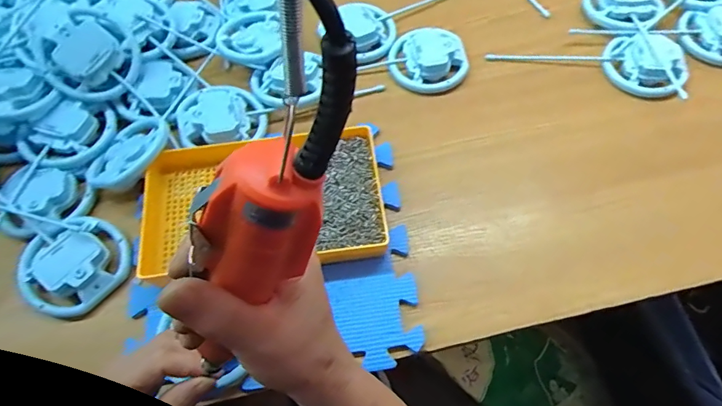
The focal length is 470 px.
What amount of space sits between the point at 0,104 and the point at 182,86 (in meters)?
0.188

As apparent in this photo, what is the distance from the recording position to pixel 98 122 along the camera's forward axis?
58.7cm

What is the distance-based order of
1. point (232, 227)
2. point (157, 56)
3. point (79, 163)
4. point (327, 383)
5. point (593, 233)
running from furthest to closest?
point (157, 56), point (79, 163), point (593, 233), point (327, 383), point (232, 227)

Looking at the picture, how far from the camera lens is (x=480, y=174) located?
554 mm

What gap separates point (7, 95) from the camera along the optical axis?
0.559 metres

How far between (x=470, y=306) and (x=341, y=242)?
0.147 metres

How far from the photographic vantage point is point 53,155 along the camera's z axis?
0.568 m

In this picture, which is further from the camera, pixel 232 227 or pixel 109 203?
pixel 109 203

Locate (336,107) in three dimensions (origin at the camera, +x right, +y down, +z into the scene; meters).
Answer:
(-0.007, -0.029, 0.145)

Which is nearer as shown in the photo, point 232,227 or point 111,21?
point 232,227

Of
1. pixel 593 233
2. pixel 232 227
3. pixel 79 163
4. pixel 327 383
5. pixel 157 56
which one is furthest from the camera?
pixel 157 56

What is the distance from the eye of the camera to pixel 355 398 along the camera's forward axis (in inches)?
10.26

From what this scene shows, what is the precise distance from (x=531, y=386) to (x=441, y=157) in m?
0.591

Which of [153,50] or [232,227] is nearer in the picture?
[232,227]

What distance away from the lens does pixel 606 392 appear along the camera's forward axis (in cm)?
106.3

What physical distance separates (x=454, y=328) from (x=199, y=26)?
0.520 meters

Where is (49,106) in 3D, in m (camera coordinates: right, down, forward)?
(-0.357, -0.110, 0.566)

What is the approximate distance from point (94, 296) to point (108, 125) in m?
0.219

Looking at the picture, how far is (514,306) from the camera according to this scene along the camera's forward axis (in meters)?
0.470

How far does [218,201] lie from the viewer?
17.8 centimetres

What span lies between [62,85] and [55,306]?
271 millimetres

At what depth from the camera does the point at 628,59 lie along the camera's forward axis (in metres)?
0.592

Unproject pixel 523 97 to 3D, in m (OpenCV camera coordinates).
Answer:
(0.209, -0.135, 0.596)
